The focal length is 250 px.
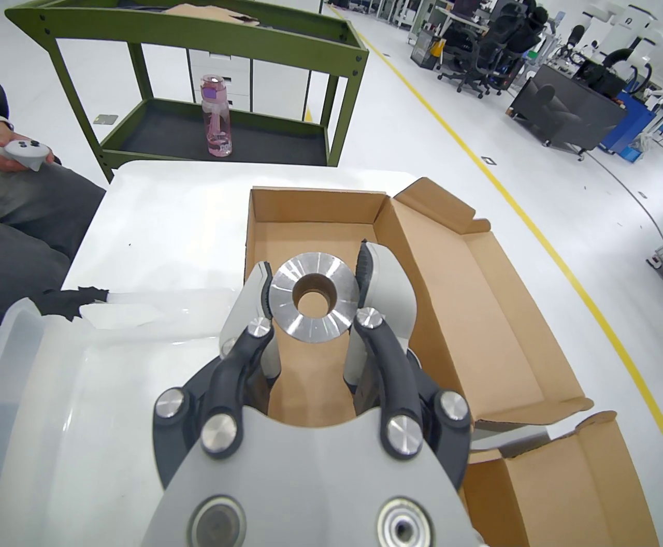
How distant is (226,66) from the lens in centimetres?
149.9

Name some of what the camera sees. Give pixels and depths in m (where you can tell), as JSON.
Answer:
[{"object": "flat silver metal ring", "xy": [314, 302]}, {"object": "green cart", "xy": [221, 36], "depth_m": 0.451}, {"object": "pink bottle", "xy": [217, 116], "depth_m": 0.704}]

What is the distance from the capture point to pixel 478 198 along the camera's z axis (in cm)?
169.3

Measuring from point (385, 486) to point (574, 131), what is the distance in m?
4.108

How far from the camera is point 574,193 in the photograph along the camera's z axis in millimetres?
2115

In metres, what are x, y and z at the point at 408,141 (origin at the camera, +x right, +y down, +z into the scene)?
(0.692, -1.003, 2.004)

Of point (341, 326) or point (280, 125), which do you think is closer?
point (341, 326)

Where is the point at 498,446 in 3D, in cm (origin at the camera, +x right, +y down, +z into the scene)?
(16.2, 17.0, 21.3)

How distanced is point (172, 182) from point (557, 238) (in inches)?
87.94

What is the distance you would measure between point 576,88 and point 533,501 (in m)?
3.805

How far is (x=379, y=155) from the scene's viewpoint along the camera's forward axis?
1802mm

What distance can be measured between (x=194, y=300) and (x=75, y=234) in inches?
19.56

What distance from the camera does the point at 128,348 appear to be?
276mm

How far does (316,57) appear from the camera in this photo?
486 millimetres

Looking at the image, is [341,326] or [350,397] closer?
[341,326]

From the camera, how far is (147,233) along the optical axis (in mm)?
368

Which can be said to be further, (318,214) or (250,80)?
(250,80)

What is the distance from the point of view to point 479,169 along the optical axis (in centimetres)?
194.8
